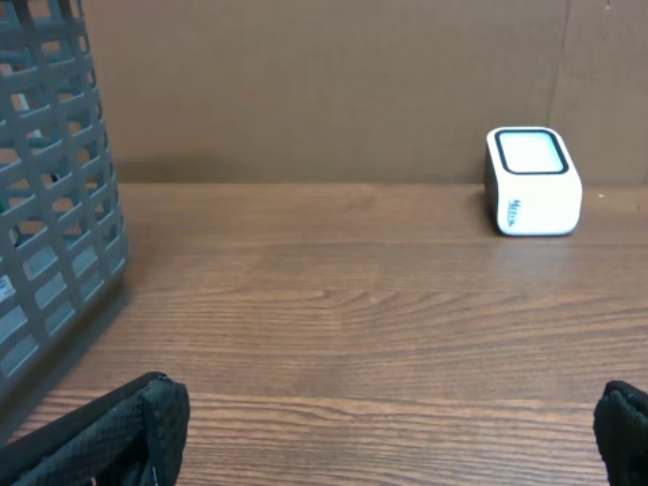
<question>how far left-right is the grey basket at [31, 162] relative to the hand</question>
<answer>214 millimetres left.</answer>
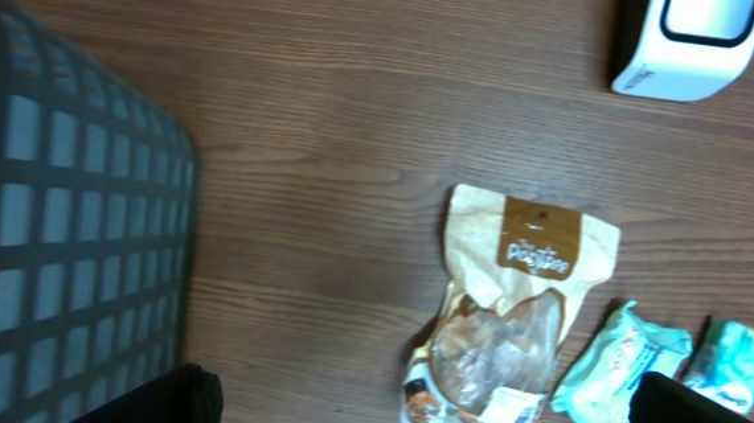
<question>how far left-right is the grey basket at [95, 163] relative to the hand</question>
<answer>170 millimetres left.</answer>
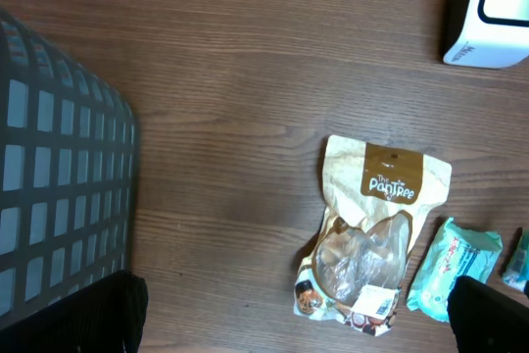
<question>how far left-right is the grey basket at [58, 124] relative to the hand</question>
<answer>160 millimetres left.</answer>
